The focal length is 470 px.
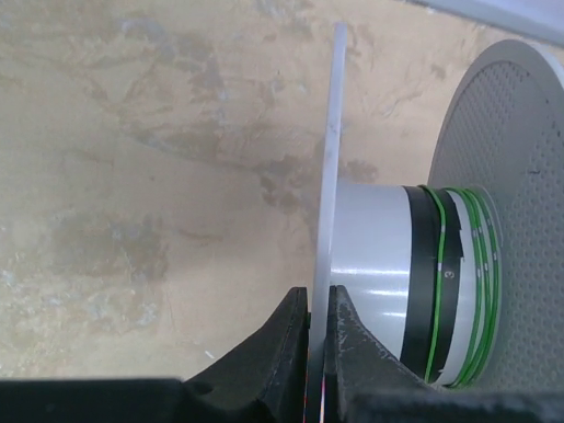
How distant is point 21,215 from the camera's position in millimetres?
318

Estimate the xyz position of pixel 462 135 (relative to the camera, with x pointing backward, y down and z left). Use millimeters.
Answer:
(-201, -34, -80)

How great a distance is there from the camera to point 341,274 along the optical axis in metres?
0.154

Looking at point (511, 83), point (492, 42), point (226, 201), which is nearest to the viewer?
point (511, 83)

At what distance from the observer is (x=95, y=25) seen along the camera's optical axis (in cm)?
34.5

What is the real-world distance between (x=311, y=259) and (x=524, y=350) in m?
0.286

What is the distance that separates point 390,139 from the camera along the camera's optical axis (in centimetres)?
46.8

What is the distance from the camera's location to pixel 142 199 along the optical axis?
0.352 metres

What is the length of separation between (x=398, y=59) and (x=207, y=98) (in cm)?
21.6

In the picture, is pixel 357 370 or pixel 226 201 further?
pixel 226 201

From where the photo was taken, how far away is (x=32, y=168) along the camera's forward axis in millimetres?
322

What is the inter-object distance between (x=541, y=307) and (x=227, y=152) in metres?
0.292

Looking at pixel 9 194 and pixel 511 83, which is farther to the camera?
pixel 9 194

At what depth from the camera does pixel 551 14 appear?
2.024ft

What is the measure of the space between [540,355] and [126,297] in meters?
0.284

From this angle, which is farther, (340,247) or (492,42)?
(492,42)

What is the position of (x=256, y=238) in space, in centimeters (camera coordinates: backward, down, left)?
(-39.2, 2.2, 1.9)

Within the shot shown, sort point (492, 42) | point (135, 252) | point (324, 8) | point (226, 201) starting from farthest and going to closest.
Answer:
1. point (492, 42)
2. point (324, 8)
3. point (226, 201)
4. point (135, 252)

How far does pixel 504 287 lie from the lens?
150 mm

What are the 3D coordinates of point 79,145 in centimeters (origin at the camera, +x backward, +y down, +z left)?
(-33.6, -4.4, 13.4)

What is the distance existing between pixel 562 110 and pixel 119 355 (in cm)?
31.3

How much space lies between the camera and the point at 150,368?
0.347 m

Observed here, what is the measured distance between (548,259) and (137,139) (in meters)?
0.295
